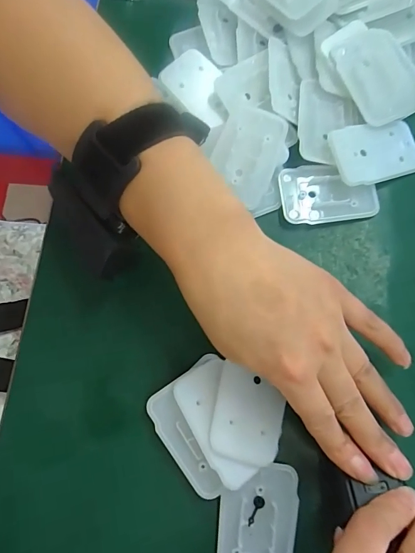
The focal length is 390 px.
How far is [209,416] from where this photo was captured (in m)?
0.229

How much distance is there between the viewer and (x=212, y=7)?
31.1 centimetres

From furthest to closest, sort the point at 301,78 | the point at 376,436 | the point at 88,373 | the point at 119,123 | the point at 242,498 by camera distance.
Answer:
the point at 301,78
the point at 88,373
the point at 242,498
the point at 376,436
the point at 119,123

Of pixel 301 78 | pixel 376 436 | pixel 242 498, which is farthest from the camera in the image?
pixel 301 78

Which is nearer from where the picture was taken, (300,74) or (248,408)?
(248,408)

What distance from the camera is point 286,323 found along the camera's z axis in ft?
0.621

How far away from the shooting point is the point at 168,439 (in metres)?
0.237

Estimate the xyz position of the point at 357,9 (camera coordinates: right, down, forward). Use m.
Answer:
(0.113, -0.201, 0.291)

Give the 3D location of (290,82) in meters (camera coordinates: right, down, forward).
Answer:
(0.062, -0.145, 0.288)

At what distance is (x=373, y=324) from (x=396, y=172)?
0.407 ft

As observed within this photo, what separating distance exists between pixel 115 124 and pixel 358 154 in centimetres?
17.3

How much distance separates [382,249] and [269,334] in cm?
13.2

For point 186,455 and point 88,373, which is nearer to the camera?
point 186,455

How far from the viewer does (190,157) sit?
0.193 metres

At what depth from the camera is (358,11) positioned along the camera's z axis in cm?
29.1

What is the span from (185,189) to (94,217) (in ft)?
0.216

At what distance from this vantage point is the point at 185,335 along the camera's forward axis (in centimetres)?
25.4

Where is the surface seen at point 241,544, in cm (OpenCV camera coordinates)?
(2.0, 15.8, 22.8)

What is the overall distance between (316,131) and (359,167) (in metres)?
0.040

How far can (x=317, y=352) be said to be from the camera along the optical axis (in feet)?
0.622

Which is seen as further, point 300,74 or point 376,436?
point 300,74

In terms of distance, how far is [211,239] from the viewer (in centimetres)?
18.6

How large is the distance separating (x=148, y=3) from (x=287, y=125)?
175 mm
